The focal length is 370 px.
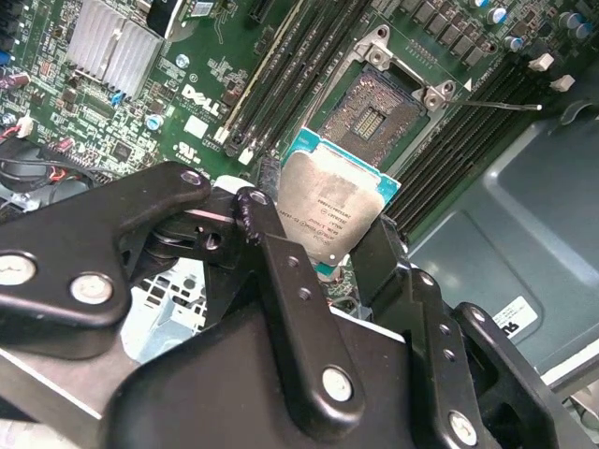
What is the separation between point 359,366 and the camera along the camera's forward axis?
3.02 inches

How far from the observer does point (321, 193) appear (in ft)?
0.462

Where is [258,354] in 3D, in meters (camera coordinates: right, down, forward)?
(-0.007, 0.024, 0.067)

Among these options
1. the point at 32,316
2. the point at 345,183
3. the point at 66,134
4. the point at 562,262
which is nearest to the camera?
the point at 32,316

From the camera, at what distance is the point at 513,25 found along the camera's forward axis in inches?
8.73

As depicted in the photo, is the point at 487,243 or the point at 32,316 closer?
the point at 32,316

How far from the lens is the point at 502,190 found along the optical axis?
0.248 metres

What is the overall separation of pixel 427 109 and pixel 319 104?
0.072 meters

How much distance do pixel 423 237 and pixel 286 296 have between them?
24.1 cm

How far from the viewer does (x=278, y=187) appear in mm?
129

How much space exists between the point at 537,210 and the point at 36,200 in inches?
13.14

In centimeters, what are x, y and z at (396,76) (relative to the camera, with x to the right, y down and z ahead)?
(6.3, -9.3, 23.5)

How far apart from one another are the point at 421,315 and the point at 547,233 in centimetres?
15.0

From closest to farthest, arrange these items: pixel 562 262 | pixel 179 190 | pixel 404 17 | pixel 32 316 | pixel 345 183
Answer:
pixel 32 316
pixel 179 190
pixel 345 183
pixel 562 262
pixel 404 17

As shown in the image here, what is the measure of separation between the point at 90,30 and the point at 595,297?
29.9 centimetres

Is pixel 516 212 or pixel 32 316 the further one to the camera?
pixel 516 212

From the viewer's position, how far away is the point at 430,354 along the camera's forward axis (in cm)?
8.2

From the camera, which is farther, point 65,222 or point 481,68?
point 481,68

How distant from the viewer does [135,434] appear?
4.8 cm

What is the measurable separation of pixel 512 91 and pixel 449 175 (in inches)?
2.61

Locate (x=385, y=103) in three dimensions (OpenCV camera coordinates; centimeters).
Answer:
(5.7, -7.8, 24.2)

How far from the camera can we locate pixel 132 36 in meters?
0.219

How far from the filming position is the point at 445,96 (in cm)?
24.2
